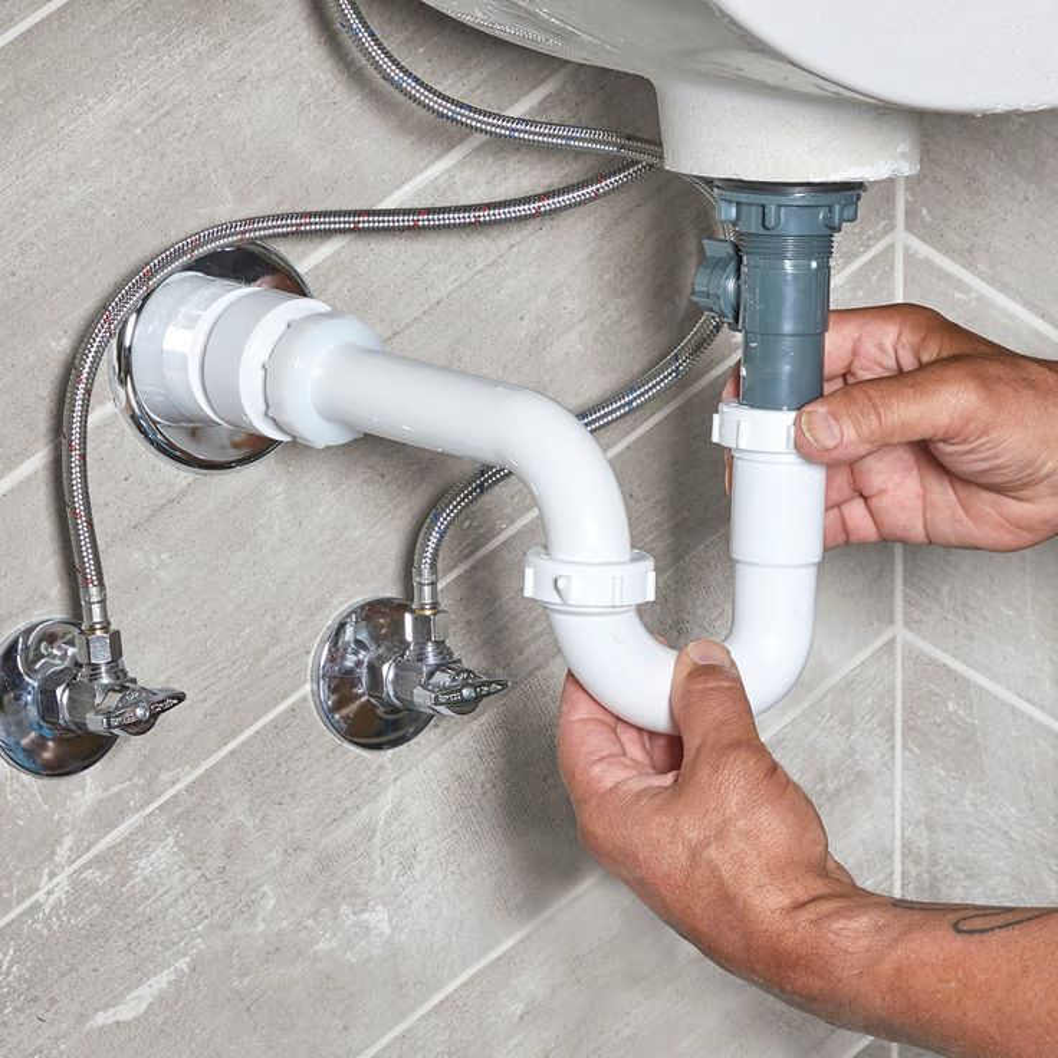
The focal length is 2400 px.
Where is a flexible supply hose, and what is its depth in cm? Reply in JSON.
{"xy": [230, 240], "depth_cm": 104.6}
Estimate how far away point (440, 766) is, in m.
1.24
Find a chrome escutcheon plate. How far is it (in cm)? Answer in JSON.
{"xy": [199, 436], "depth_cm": 109.3}
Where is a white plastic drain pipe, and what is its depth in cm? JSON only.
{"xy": [518, 434], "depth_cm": 96.7}
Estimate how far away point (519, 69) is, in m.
1.16
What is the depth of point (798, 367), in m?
0.99
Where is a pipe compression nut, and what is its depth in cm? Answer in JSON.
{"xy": [590, 581], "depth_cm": 97.3}
